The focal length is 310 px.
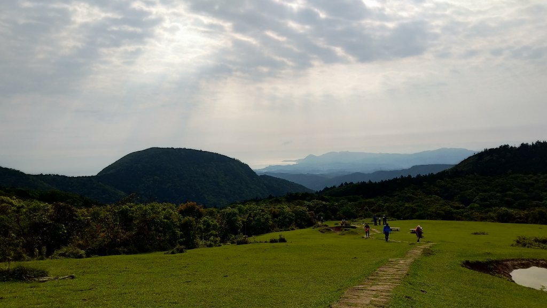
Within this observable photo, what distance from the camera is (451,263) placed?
2620cm

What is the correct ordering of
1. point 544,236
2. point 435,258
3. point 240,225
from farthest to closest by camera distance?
1. point 240,225
2. point 544,236
3. point 435,258

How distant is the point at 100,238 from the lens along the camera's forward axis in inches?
1570

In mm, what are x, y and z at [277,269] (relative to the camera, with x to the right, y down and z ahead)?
(323, 9290, 25031)

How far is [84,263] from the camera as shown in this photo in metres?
27.4

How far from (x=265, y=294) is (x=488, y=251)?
2600cm

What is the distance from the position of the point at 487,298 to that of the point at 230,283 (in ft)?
50.3

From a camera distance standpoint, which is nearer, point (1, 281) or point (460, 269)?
point (1, 281)

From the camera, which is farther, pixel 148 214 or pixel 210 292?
pixel 148 214

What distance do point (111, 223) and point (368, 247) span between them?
33.5 meters

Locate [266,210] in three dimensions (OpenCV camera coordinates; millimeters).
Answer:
(-1644, 13877, 76375)

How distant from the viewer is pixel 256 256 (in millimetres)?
31625

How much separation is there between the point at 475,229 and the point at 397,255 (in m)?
32.9

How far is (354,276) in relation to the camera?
69.4ft

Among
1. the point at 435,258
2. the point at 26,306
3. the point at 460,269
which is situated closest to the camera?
the point at 26,306

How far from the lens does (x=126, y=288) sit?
742 inches

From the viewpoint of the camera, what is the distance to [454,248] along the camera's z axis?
3366cm

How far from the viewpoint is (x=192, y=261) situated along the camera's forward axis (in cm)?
2902

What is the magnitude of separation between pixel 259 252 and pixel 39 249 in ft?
85.7

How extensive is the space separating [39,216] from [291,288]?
34771mm

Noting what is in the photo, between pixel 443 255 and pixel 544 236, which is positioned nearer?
pixel 443 255

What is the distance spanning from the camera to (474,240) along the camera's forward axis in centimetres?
4072

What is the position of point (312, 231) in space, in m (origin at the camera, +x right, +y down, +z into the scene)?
(7.35, 14.54, 58.03)
